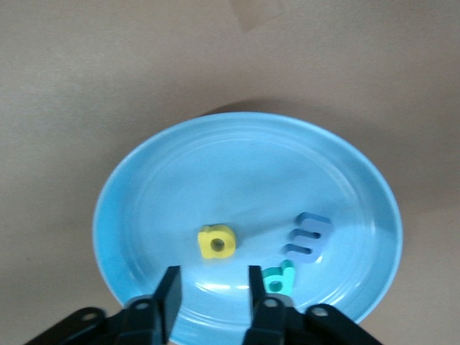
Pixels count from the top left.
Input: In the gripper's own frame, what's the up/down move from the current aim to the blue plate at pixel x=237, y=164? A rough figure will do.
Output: Up by 68 millimeters.
